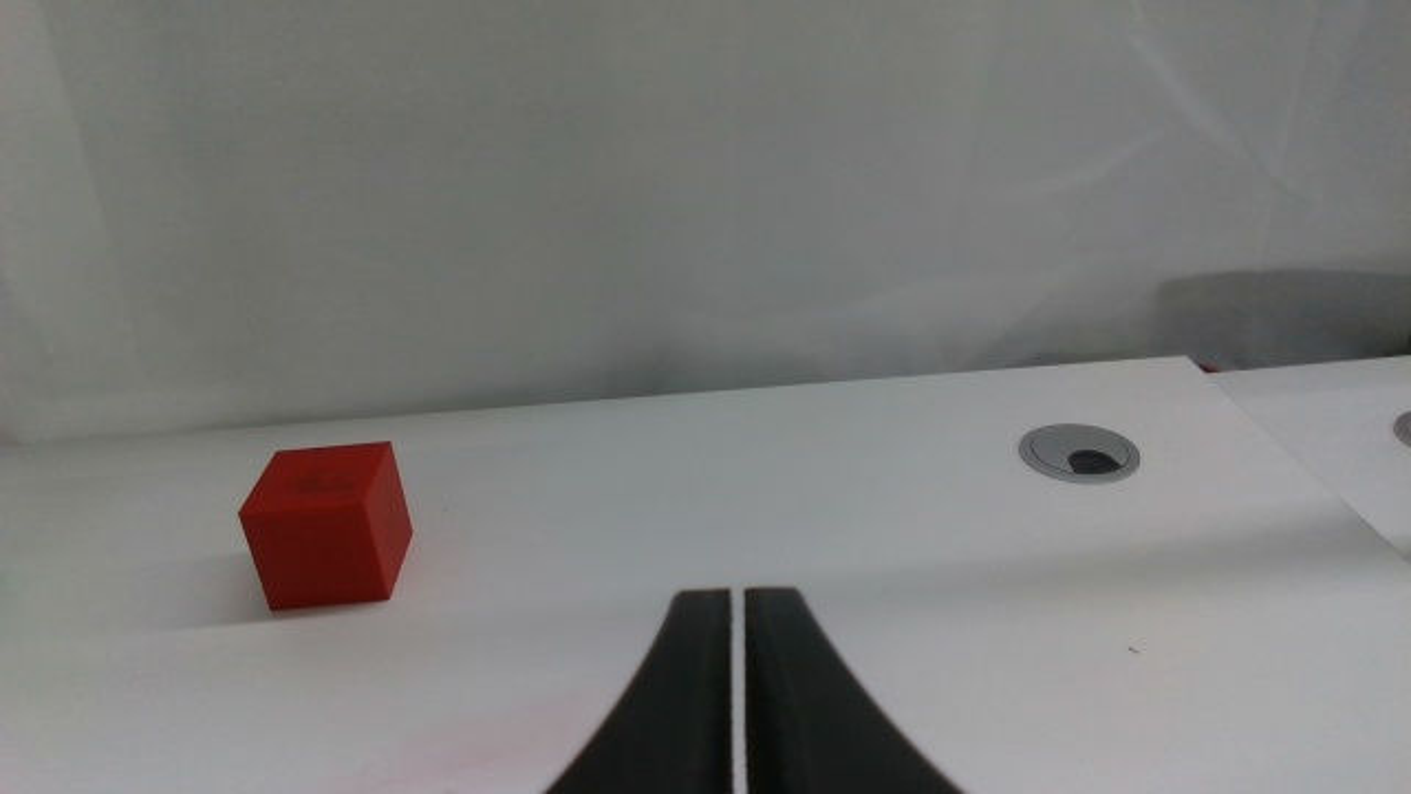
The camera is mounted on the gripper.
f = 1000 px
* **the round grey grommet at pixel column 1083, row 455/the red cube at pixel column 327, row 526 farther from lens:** The round grey grommet
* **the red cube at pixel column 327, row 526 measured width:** 70 millimeters
